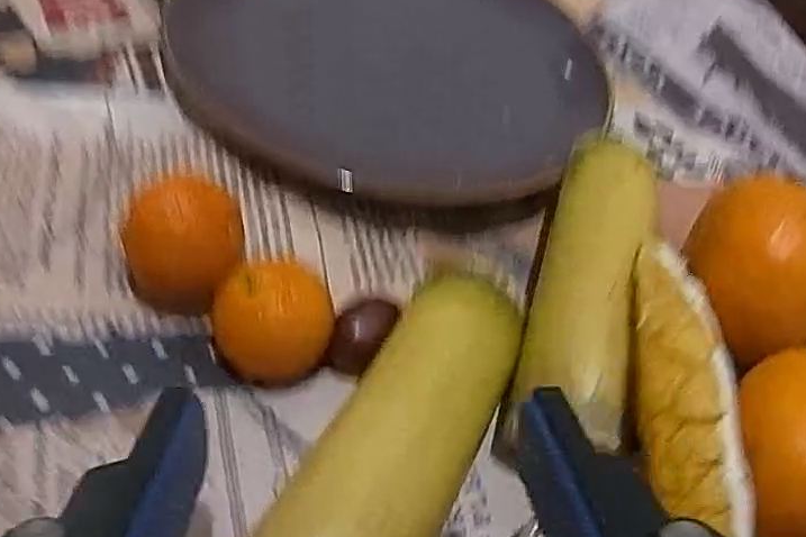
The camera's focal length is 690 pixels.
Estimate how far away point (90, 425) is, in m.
0.163
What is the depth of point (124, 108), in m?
0.245
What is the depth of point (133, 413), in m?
0.169
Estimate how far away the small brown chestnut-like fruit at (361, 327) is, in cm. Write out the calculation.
Real size ~ 2.5 cm
Edges: (333, 370), (381, 298)
Apparent size = sqrt((381 - 333)**2 + (370 - 298)**2) = 87 px
Distance from the camera = focal length * real size / apparent size = 690 * 2.5 / 87 = 19.8 cm
